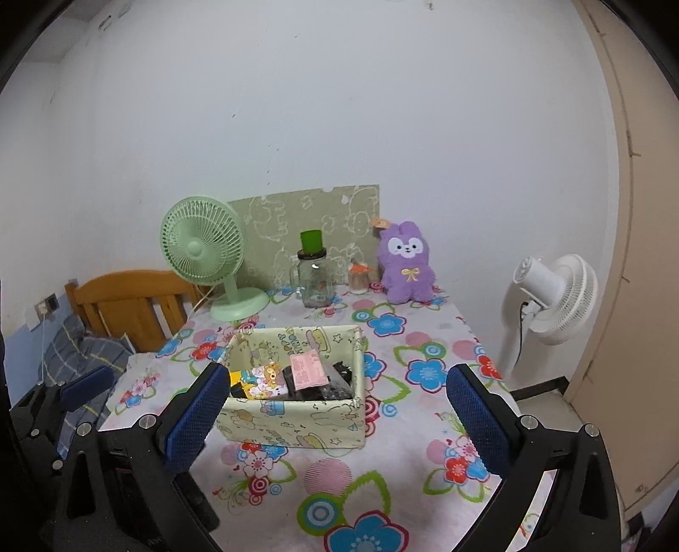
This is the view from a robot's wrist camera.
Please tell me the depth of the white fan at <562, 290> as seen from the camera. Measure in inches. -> 21.5
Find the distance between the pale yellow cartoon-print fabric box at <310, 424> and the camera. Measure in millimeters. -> 267
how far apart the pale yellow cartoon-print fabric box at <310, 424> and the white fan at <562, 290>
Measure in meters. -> 0.748
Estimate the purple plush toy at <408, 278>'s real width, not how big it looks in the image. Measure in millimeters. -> 121
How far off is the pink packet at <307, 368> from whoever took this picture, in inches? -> 12.5
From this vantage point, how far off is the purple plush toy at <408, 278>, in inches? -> 24.3
